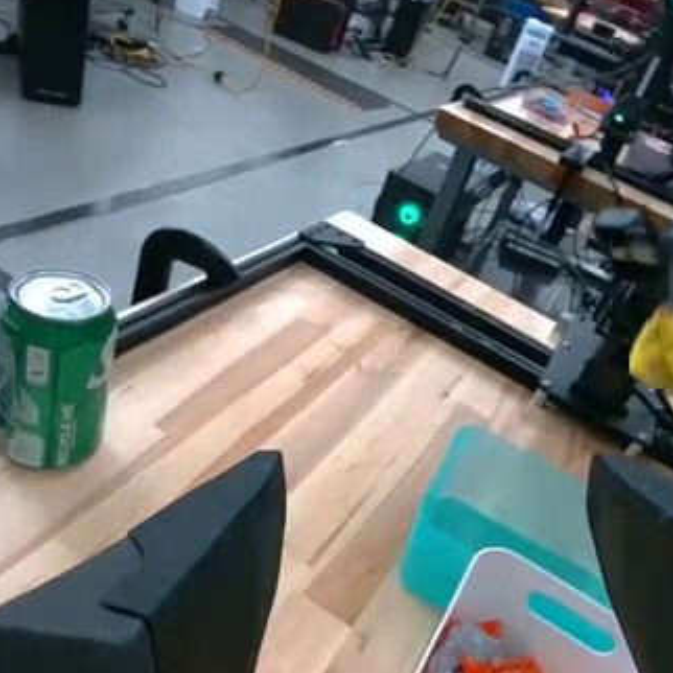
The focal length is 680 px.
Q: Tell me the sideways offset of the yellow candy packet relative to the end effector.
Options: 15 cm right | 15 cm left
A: 15 cm right
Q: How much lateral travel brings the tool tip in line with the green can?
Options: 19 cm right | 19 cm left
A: 19 cm left
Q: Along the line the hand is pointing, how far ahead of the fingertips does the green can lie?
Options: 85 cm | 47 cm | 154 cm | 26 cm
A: 26 cm
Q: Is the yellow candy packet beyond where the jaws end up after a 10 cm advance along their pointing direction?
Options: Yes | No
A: Yes
